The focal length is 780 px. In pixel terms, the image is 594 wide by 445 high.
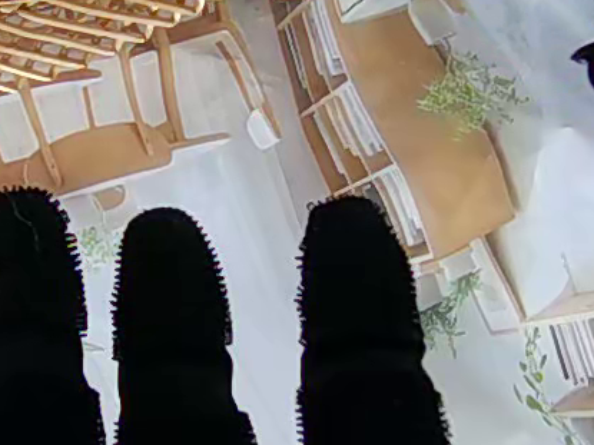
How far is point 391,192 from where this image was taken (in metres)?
1.059

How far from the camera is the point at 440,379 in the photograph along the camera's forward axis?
3.350ft

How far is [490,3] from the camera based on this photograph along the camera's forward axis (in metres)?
1.160

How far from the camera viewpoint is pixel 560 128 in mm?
1131

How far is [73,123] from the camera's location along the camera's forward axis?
2.546ft

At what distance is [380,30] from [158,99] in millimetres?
408

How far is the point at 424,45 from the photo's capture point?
3.790 ft

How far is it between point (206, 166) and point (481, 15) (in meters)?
0.502

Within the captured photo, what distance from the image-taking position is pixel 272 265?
915 millimetres

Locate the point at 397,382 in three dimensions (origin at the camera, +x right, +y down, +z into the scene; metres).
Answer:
(0.014, 0.023, 0.114)

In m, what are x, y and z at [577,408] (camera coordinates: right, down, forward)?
(0.383, 0.257, 1.138)

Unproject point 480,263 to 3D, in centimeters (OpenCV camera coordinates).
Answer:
(24.4, 5.6, 110.2)

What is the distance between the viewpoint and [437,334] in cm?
103.5

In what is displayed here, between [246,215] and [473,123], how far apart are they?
38.6 cm

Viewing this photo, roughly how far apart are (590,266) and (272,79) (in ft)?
1.697

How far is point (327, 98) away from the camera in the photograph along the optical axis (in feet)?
3.433
